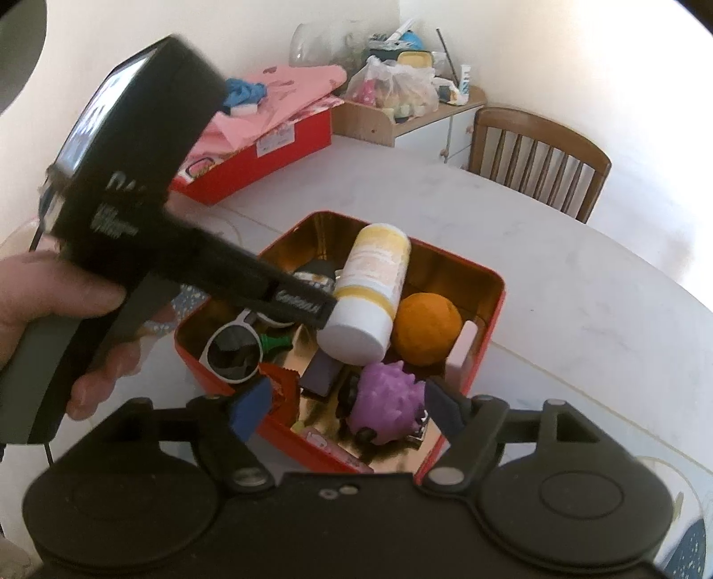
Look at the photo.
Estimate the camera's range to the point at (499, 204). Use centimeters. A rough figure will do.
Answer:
The camera is 43 centimeters from the point at (499, 204).
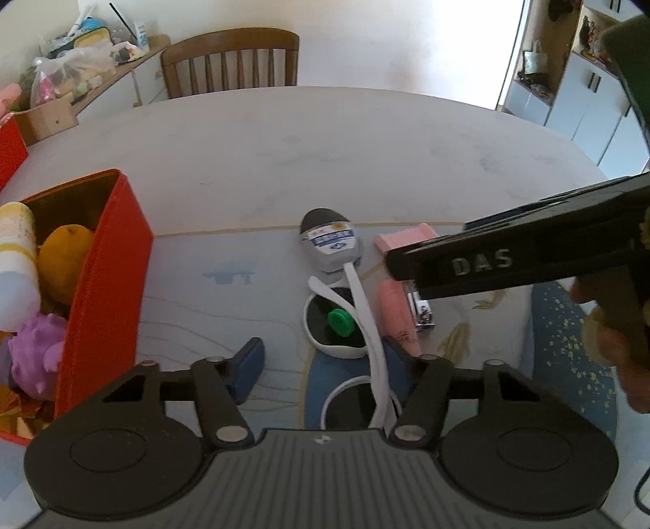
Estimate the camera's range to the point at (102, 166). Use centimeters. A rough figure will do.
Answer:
The camera is 28 centimeters from the point at (102, 166).
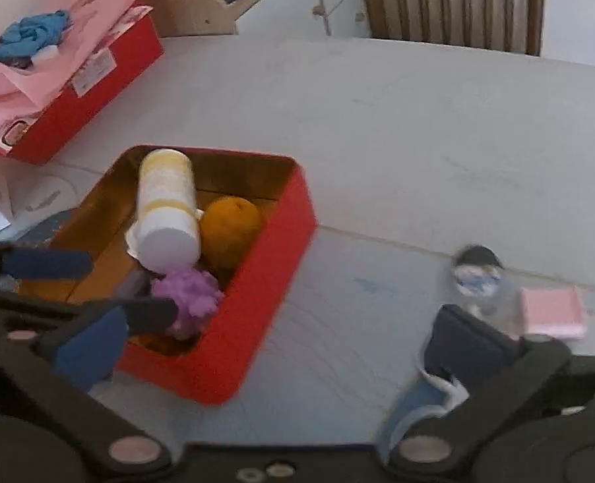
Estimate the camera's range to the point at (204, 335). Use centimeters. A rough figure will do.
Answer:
The camera is 28 centimeters from the point at (204, 335).
